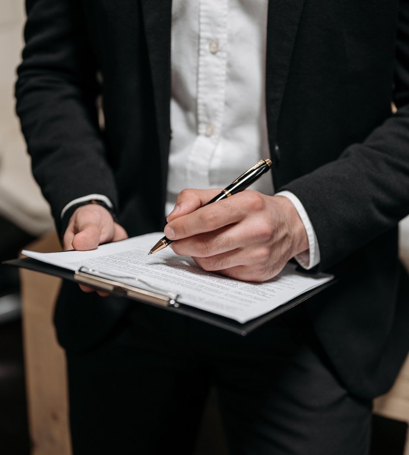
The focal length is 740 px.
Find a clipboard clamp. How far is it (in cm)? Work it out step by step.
Location: (126, 287)
Opposite edges: (75, 273), (178, 302)
Size in pixels = √((178 - 75)² + (302 - 273)²) = 107 px
Real size ≈ 8.8 cm
Distance from the camera = focal length × real size / size in pixels = 740 × 8.8 / 107 = 60.9 cm
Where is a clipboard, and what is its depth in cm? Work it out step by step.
Location: (162, 296)
Opposite edges: (5, 262), (332, 285)
Size in pixels = √((332 - 5)² + (285 - 262)²) = 328 px
Real size ≈ 26.7 cm
Distance from the camera = focal length × real size / size in pixels = 740 × 26.7 / 328 = 60.2 cm
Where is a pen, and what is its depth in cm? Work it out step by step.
Location: (228, 193)
Opposite edges: (148, 253), (271, 160)
Size in pixels = √((271 - 148)² + (253 - 160)²) = 154 px
Real size ≈ 14.1 cm
Distance from the camera = focal length × real size / size in pixels = 740 × 14.1 / 154 = 67.8 cm
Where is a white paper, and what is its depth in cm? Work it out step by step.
Location: (189, 278)
Opposite edges: (25, 251), (330, 280)
Size in pixels = √((330 - 25)² + (280 - 251)²) = 306 px
Real size ≈ 26.9 cm
Distance from the camera = focal length × real size / size in pixels = 740 × 26.9 / 306 = 65.1 cm
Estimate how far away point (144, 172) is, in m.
0.842
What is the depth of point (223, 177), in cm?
82.6
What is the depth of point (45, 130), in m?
0.855
